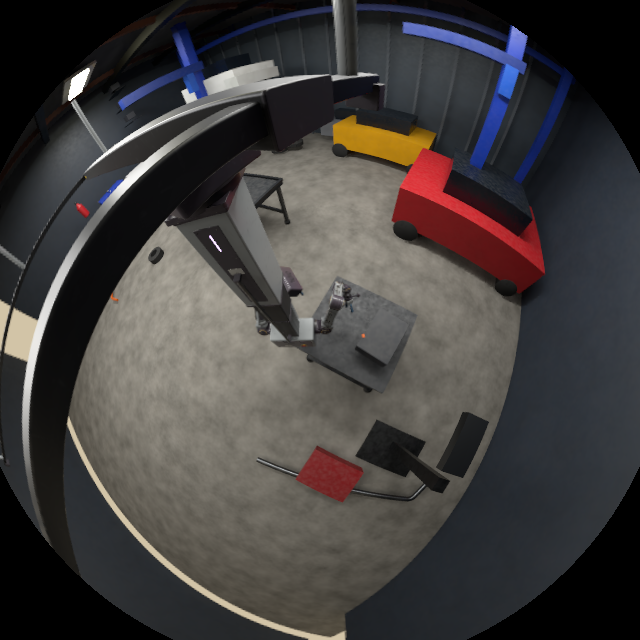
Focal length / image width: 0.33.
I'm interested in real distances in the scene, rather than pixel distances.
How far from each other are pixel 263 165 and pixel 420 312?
189.33 inches

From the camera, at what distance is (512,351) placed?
2.256m

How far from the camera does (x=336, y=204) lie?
335.1cm

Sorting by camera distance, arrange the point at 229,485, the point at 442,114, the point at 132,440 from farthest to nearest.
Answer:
the point at 442,114
the point at 132,440
the point at 229,485

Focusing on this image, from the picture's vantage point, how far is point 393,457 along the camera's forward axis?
1983 mm

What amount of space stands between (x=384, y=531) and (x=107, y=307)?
663.3cm

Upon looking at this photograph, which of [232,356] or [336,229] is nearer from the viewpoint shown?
[232,356]

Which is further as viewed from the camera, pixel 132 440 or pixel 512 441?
pixel 132 440

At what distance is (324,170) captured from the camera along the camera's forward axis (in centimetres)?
378.7

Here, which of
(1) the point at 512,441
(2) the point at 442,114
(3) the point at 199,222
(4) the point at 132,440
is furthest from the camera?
(2) the point at 442,114

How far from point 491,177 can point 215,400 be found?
16.023ft

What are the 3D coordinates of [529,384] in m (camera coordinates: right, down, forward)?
(2.696, 0.830, 1.679)

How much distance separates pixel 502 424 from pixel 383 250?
306.5 centimetres

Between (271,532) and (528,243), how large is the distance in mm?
5328

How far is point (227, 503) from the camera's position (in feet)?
6.170

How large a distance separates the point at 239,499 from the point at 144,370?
2.468 meters

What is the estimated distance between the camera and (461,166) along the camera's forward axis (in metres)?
1.848

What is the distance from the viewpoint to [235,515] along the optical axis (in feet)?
5.946

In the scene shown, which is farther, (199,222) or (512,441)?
(512,441)

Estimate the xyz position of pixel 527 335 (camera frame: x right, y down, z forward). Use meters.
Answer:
(3.109, 0.232, 2.085)

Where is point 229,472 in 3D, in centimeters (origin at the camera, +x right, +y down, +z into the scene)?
(-115.8, 195.2, 205.0)

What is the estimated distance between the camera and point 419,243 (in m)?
2.960

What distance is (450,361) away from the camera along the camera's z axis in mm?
2333
